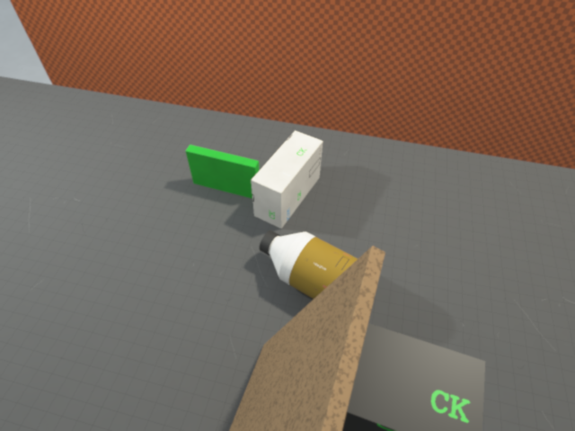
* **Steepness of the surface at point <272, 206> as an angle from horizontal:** 90 deg
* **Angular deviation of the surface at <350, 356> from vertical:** 71 deg
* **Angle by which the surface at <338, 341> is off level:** 71 deg
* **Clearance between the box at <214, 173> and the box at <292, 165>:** 1.3 cm
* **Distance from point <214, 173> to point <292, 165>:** 12.5 cm
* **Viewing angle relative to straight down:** 39 deg
